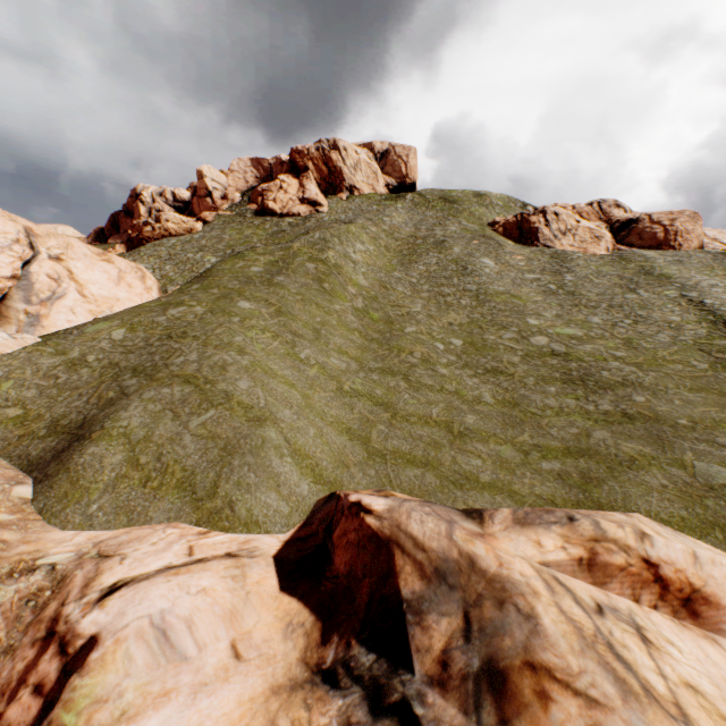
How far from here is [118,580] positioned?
7.86 meters

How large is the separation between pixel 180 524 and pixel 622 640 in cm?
1084

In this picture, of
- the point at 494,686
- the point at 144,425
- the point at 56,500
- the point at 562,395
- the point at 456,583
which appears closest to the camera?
the point at 494,686

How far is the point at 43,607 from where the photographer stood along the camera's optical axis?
7777 millimetres

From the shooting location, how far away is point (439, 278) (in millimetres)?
36438

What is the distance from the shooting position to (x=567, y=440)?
16.2 meters

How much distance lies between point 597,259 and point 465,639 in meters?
46.5

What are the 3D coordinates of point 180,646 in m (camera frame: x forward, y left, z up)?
(7.00, 3.51, -5.46)

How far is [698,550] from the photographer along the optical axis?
913 centimetres

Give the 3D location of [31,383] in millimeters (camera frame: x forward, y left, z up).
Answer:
(16203, 14811, -937)

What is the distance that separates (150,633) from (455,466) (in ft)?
36.8

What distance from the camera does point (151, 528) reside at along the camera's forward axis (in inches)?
406

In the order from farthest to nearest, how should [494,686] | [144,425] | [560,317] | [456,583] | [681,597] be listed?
1. [560,317]
2. [144,425]
3. [681,597]
4. [456,583]
5. [494,686]

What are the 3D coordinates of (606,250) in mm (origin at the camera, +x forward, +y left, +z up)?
(45344, -30394, 14099)

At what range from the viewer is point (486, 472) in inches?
574

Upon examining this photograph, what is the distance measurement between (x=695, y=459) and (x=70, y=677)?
19.8 metres

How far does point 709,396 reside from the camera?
17.8 m

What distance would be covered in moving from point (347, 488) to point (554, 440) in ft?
31.8

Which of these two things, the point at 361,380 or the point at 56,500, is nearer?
the point at 56,500

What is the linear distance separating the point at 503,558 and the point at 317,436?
27.4ft

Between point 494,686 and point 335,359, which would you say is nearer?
point 494,686

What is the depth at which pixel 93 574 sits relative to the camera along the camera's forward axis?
8125mm

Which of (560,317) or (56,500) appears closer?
(56,500)
